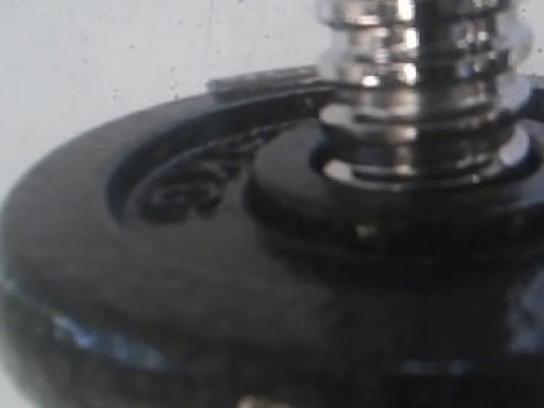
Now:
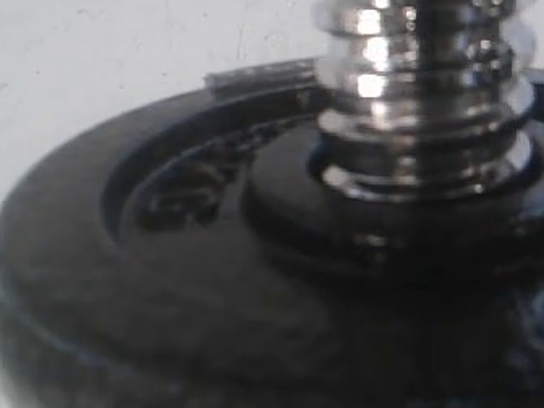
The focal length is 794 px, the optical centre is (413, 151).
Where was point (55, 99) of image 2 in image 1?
[16, 78]
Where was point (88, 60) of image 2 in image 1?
[49, 34]
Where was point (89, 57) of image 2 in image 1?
[50, 30]
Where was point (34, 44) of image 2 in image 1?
out of view
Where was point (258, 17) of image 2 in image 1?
out of view
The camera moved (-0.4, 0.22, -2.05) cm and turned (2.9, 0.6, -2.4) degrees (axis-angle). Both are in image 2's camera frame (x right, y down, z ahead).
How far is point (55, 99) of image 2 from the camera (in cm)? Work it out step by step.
Same point in image 1: (16, 78)
Lens distortion: small
Without the rotation = (16, 78) rotated by (-2.9, -0.6, 2.4) degrees = (10, 101)
Parallax in x = 10 - 55 = -45 px
Pixels from centre = 10 - 413 = -403 px
Depth = (focal length * move right - pixels from centre * move ahead) / parallax = (794 * (-0.4) - (-403) * (-2.05)) / (-45) = (-317.6 - 826.15) / (-45) = -1143.75 / (-45) = 25.4 cm
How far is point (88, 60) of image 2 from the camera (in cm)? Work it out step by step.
Same point in image 1: (49, 34)
Lens distortion: small
Without the rotation = (49, 34) rotated by (-2.9, -0.6, 2.4) degrees = (46, 59)
Parallax in x = 46 - 88 = -42 px
Pixels from centre = 46 - 413 = -367 px
Depth = (focal length * move right - pixels from centre * move ahead) / parallax = (794 * (-0.4) - (-367) * (-2.05)) / (-42) = (-317.6 - 752.35) / (-42) = -1069.95 / (-42) = 25.5 cm
